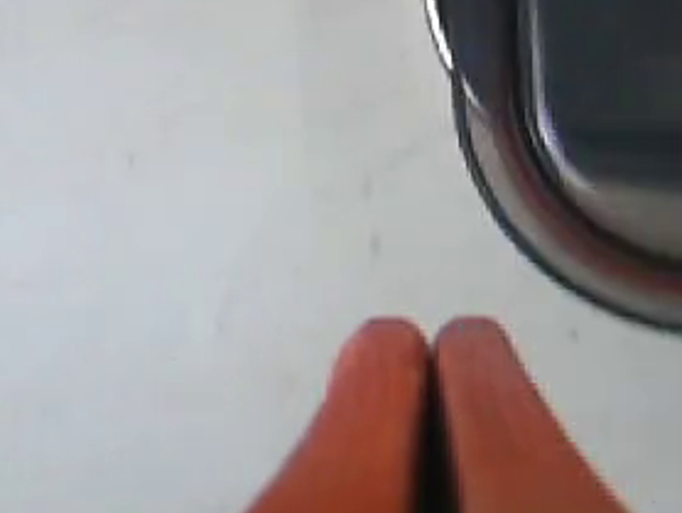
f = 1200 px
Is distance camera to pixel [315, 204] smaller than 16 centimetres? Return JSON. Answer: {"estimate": false}
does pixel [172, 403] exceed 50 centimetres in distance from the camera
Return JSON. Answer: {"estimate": false}
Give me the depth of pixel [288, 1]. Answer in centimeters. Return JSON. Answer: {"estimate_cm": 26.0}
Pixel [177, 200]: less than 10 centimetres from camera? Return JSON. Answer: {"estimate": false}
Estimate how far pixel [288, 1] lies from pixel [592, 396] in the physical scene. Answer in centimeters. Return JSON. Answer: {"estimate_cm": 10.6}
